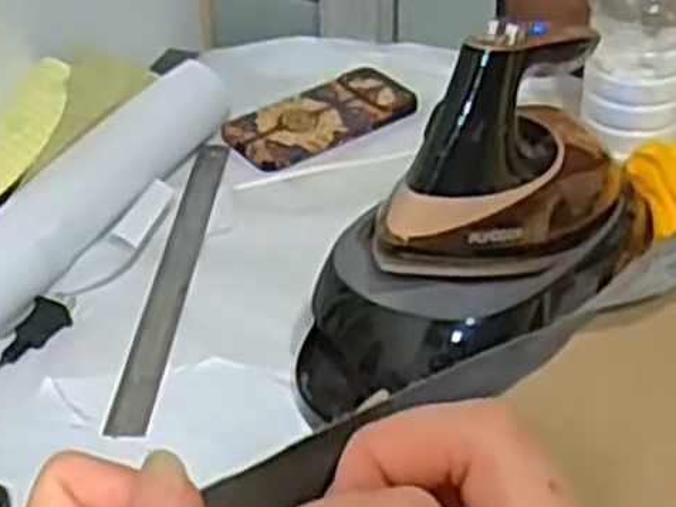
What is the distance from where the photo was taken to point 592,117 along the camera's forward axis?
2.786 ft

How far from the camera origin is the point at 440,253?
61.2cm

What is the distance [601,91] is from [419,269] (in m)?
0.297

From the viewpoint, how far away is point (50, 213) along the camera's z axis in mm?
796

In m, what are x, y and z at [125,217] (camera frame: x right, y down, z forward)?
(-0.158, -0.026, 0.831)

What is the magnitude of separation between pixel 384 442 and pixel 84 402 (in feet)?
1.638

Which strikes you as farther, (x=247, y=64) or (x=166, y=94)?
(x=247, y=64)

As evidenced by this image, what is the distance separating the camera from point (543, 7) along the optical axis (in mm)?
977

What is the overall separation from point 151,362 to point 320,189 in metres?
0.221

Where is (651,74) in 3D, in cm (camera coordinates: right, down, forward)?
(22.8, -13.0, 82.1)

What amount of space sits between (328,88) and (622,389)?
0.689 metres

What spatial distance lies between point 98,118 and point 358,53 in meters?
0.281

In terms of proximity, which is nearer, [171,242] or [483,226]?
[483,226]

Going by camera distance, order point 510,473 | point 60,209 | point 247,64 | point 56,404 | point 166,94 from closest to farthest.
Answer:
1. point 510,473
2. point 56,404
3. point 60,209
4. point 166,94
5. point 247,64

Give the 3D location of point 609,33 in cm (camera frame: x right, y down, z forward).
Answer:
(21.7, -17.6, 90.1)

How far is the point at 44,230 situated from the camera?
0.788 metres

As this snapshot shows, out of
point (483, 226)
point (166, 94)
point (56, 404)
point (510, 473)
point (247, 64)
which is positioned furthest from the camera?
point (247, 64)

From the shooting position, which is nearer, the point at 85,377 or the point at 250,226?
the point at 85,377

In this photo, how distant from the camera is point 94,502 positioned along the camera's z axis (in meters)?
0.240

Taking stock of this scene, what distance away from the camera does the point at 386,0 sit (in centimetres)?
100.0

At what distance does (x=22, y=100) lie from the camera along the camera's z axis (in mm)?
847

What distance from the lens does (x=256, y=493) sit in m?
0.242
